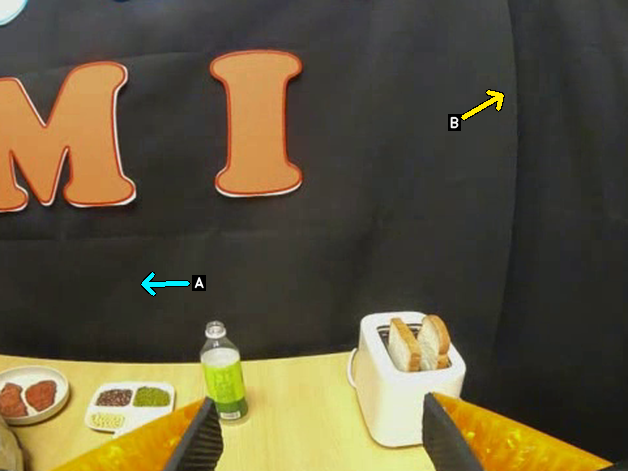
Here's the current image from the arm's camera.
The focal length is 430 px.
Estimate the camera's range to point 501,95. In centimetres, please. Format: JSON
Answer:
{"answer_cm": 78.1}
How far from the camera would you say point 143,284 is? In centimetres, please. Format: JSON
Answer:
{"answer_cm": 79.7}
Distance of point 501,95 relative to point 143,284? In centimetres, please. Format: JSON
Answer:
{"answer_cm": 87.5}
